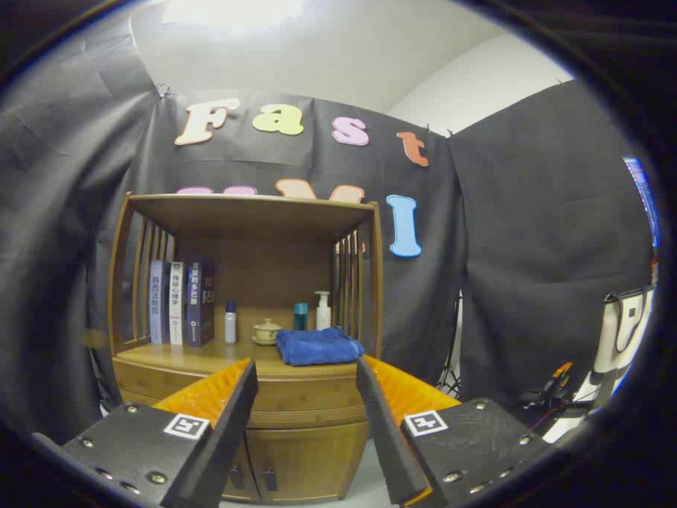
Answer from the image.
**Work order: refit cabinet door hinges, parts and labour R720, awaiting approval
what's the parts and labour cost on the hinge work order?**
R720

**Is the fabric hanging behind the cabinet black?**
Yes, it's black.

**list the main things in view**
cabinet, books, bottles, lidded cup, towel, letters, gripper

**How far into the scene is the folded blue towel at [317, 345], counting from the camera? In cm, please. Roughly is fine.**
46

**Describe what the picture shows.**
A two-jaw gripper faces a wooden cabinet holding books, bottles, a lidded cup and a blue towel, with black fabric and colourful letters behind it.

